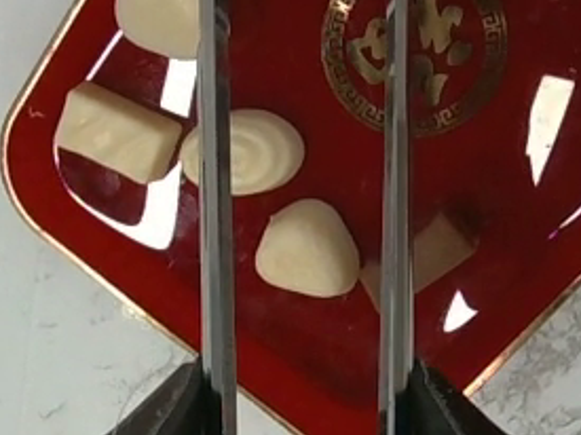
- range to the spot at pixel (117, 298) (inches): 11.6
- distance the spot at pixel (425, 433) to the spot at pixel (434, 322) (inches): 6.1
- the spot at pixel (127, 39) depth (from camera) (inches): 10.4
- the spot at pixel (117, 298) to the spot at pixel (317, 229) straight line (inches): 3.3
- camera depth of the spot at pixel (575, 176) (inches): 9.7
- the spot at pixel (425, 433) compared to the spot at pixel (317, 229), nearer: spot at pixel (425, 433)
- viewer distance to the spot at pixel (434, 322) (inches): 10.6
